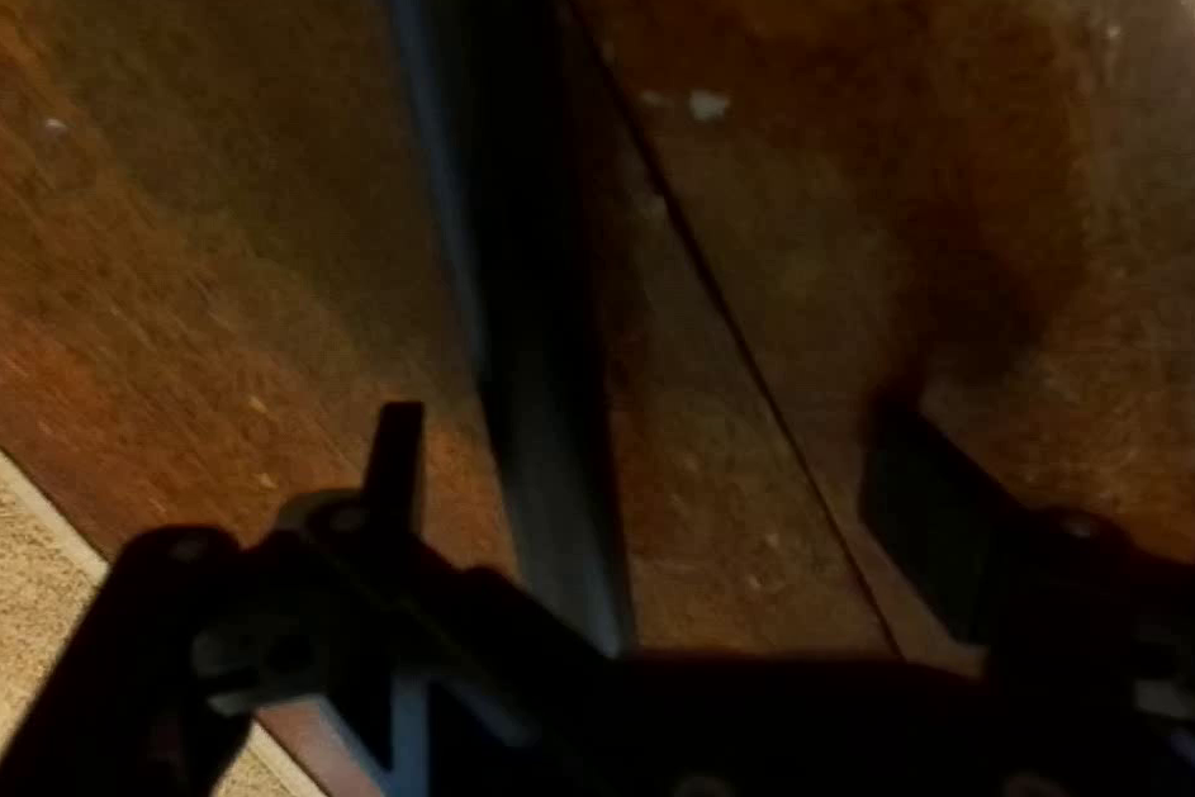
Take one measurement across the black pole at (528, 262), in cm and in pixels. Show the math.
Actual span: about 2.1 cm
Edge pixels: (452, 275), (583, 253)
Span in the image = sqrt((583 - 452)^2 + (275 - 253)^2) = 133 px
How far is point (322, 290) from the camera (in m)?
0.168
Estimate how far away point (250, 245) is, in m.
0.164
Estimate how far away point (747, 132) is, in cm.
13.1
